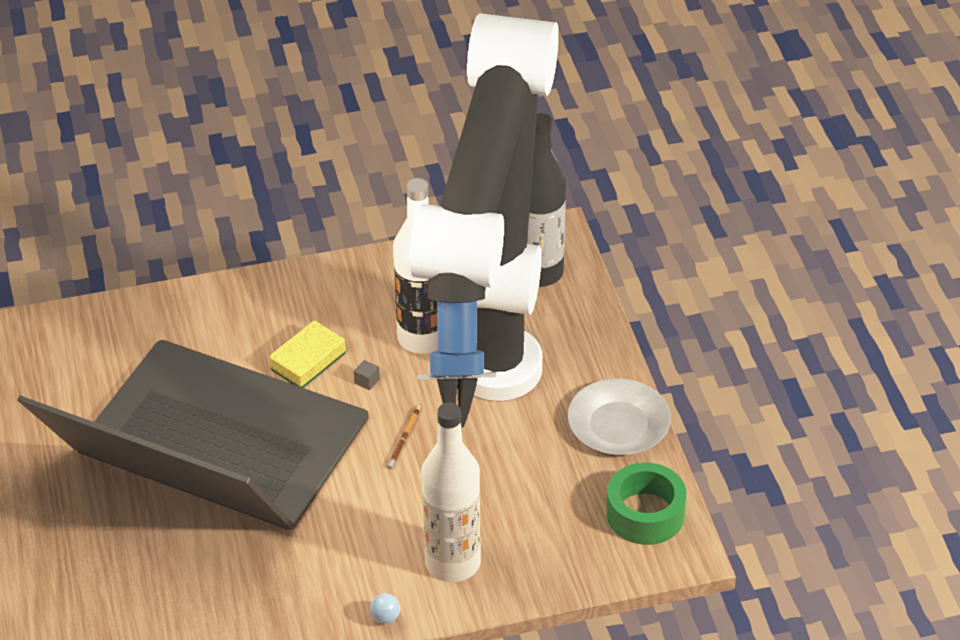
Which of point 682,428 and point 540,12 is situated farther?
point 540,12

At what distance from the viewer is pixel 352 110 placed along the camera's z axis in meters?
4.804

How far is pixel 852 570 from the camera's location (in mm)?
3950

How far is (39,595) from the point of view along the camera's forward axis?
10.381 feet

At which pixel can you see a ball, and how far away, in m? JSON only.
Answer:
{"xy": [384, 608], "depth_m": 3.099}

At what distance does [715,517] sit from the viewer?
4033 mm

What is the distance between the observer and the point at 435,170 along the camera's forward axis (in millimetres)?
4671

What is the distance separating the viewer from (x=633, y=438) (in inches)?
131.92

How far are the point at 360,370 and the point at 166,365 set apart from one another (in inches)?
11.36

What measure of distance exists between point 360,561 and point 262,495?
191 millimetres

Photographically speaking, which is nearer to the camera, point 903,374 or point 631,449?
point 631,449

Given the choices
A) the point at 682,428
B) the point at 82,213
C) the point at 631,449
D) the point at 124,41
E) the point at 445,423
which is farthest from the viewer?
the point at 124,41

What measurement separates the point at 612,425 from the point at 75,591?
2.604ft

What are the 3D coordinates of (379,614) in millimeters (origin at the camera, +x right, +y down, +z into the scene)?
(-133, 390, 3101)

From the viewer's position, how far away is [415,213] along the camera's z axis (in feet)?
10.858

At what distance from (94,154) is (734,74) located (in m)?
1.326

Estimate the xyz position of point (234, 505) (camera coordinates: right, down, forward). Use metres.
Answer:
(-0.339, 0.256, 3.237)

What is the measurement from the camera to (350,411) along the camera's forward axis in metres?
3.381
